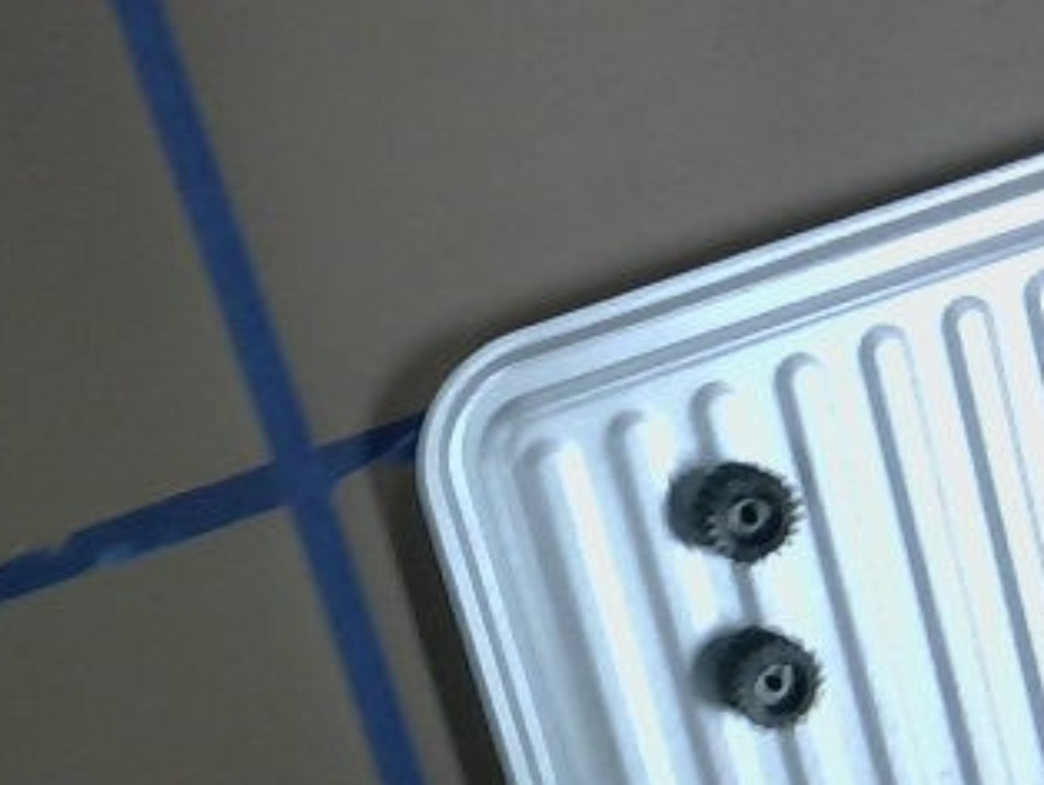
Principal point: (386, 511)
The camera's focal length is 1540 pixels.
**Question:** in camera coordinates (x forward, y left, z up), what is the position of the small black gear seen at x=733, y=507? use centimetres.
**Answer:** [32.9, -7.4, 0.1]

